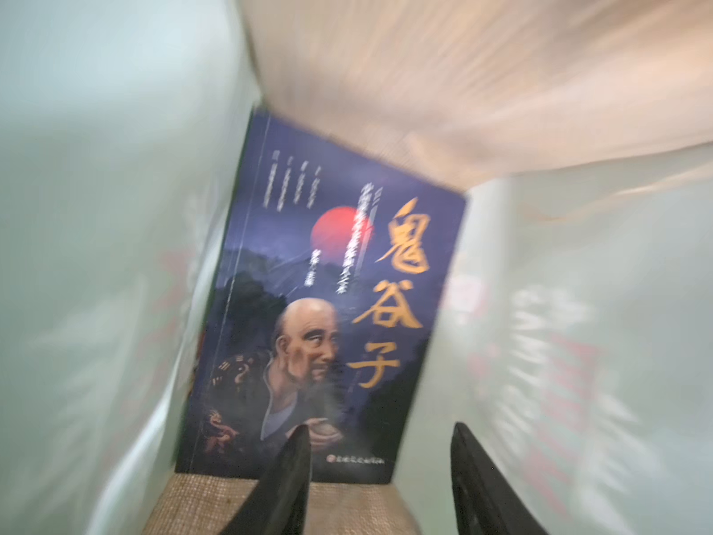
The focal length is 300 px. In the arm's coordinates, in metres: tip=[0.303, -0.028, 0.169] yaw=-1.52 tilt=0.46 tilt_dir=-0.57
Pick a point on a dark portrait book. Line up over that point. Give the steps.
Dark portrait book: pixel (323, 301)
Going straight down, the gripper lands at: (333, 329)
Gap right in the image ≈ -0.007 m
Gap up in the image ≈ 0.018 m
Image right, in the arm's axes = (cos(yaw), sin(yaw)) = (cos(-1.52), sin(-1.52)) = (0.051, -0.999)
Image up, in the arm's axes = (-sin(yaw), cos(yaw)) = (0.999, 0.051)
Move = gap right × image right + gap up × image up = -0.007 × (0.051, -0.999) + 0.018 × (0.999, 0.051) = (0.018, 0.008) m
Goal = tip + move = (0.303, -0.028) + (0.018, 0.008) = (0.321, -0.020) m
Distance to move = √(0.018² + 0.008²) = 0.01970 m
Lined up before moving (within 0.02 m)? 0.01970 < 0.02, so yes
